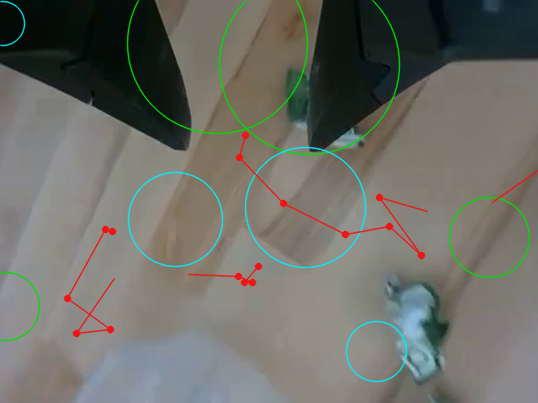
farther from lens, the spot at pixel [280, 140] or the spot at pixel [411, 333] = spot at pixel [280, 140]
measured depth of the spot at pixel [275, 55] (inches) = 9.3
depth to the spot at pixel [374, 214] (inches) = 8.4
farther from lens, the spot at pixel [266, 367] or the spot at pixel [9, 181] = spot at pixel [9, 181]
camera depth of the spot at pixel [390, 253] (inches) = 8.2
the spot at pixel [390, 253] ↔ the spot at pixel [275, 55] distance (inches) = 5.7
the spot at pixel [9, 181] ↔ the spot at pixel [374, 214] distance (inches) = 12.6
